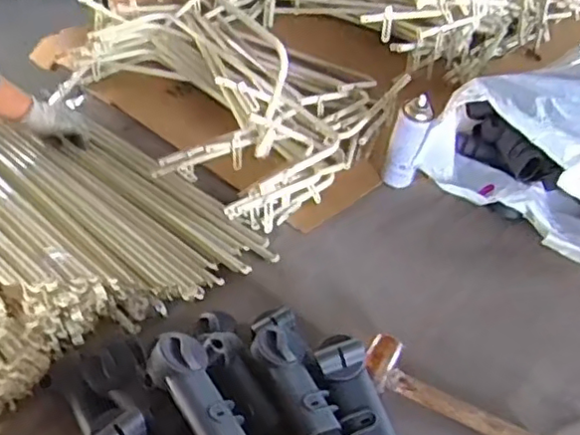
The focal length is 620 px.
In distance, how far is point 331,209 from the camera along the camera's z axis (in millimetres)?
1152

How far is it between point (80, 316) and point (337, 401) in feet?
1.328

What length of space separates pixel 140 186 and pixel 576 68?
914 mm

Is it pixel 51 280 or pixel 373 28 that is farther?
pixel 373 28

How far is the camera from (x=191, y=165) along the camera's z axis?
3.838 ft

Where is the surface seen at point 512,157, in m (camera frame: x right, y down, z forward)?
(0.406, -0.105, 1.147)

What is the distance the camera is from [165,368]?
74.0 centimetres

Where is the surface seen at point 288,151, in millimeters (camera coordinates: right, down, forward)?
(-4, -122, 1216)

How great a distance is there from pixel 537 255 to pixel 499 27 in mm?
731

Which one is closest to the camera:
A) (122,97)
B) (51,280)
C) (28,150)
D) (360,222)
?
(51,280)

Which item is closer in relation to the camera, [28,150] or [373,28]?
[28,150]

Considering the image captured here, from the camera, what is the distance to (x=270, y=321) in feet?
2.899

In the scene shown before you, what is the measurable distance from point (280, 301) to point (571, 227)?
0.550m

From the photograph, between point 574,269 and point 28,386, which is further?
point 574,269

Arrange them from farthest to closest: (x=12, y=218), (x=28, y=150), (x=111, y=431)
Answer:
1. (x=28, y=150)
2. (x=12, y=218)
3. (x=111, y=431)

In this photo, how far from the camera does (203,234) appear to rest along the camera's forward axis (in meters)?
1.078

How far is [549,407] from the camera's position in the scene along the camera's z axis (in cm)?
83.4

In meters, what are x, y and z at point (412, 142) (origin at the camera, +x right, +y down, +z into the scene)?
(0.226, -0.133, 1.166)

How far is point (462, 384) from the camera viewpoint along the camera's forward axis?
2.957ft

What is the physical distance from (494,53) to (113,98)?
36.89 inches

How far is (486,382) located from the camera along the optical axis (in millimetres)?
883

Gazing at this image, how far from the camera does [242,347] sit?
2.667ft

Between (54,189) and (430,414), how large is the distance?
0.756 m
